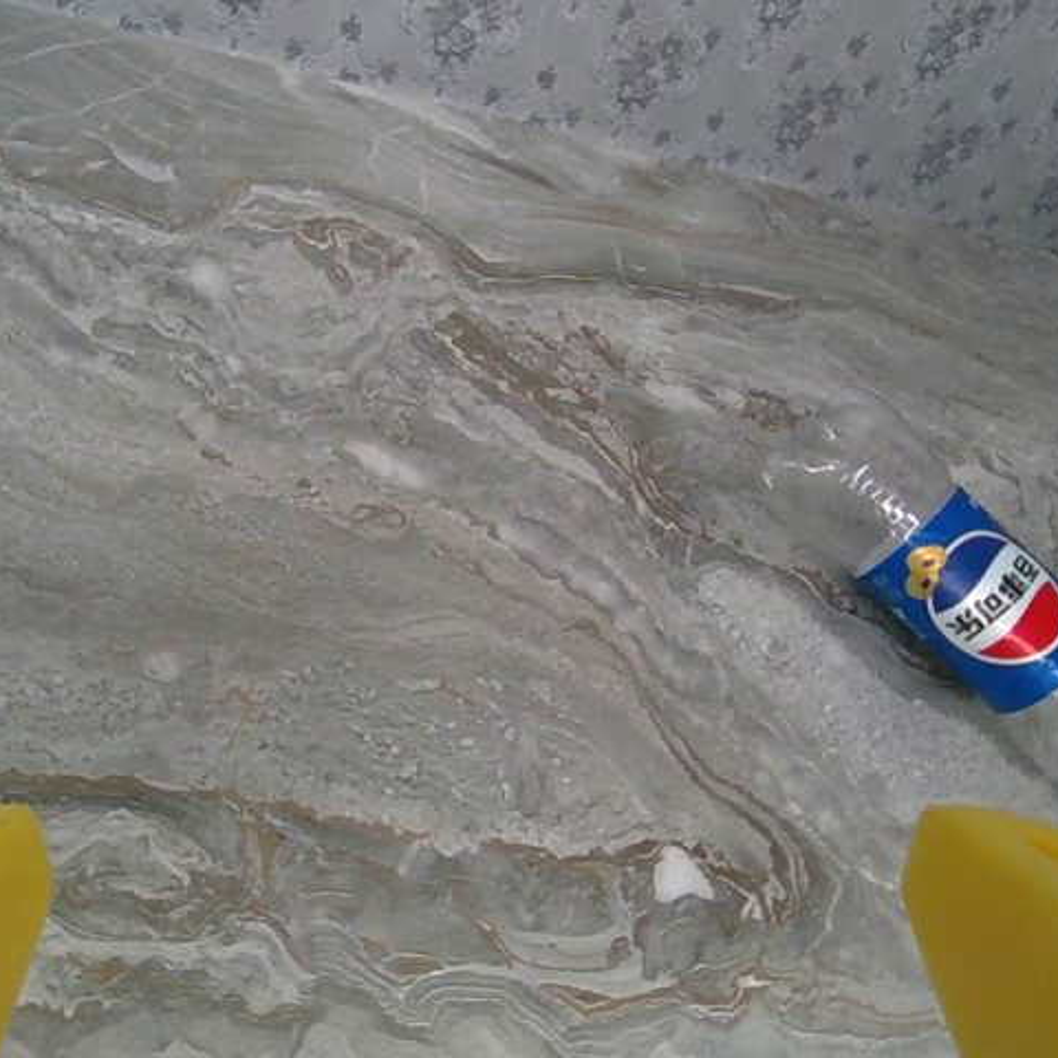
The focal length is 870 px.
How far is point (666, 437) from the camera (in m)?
0.39
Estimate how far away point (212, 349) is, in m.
0.34
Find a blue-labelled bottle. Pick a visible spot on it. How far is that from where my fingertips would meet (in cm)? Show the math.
Where the fingertips would meet: pixel (474, 855), depth ≈ 9.3 cm
Blue-labelled bottle: pixel (860, 490), depth ≈ 35.4 cm
Ahead = object depth - fingertip depth = 35.4 - 9.3 = 26.1 cm
Right of the fingertips ≈ 16.2 cm
Down from the fingertips ≈ -5.1 cm
Distance = √(ahead² + right² + down²) = √(26.1² + 16.2² + (-5.1)²) = 31.1 cm
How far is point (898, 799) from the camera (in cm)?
32.7
